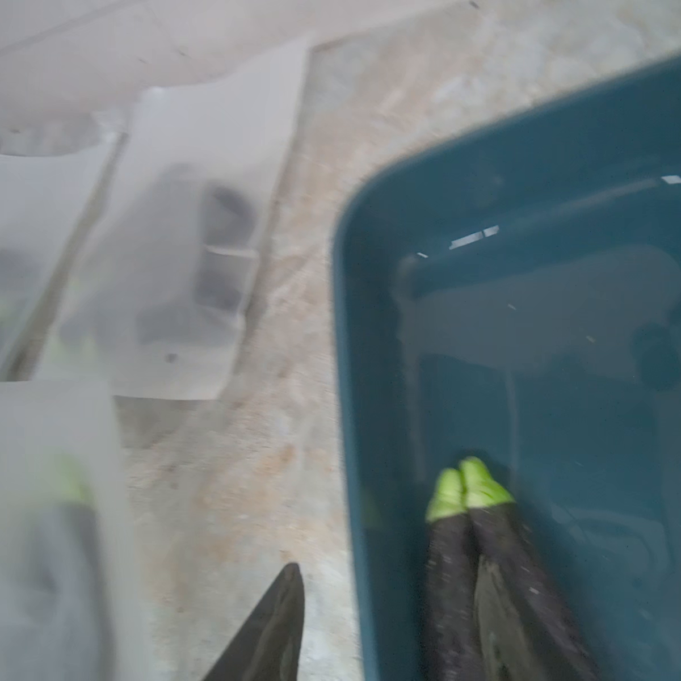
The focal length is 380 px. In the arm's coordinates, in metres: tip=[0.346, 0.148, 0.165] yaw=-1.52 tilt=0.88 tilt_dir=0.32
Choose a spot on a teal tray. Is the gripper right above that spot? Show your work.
Teal tray: at (628, 147)
Where the gripper would land: (461, 550)
Offset right in the image ~ 0.114 m
Offset up in the image ~ 0.205 m
Image right, in the arm's axes = (cos(yaw), sin(yaw)) = (cos(-1.52), sin(-1.52)) = (0.051, -0.999)
Image up, in the arm's axes = (-sin(yaw), cos(yaw)) = (0.999, 0.051)
Move = offset right * image right + offset up * image up = 0.114 * (0.051, -0.999) + 0.205 * (0.999, 0.051) = (0.211, -0.103) m
New position = tip + move = (0.346, 0.148) + (0.211, -0.103) = (0.557, 0.045) m
Distance to move = sqrt(0.211**2 + (-0.103)**2) = 0.235 m
Lined up (within 0.02 m)? 0.235 >= 0.02, so no
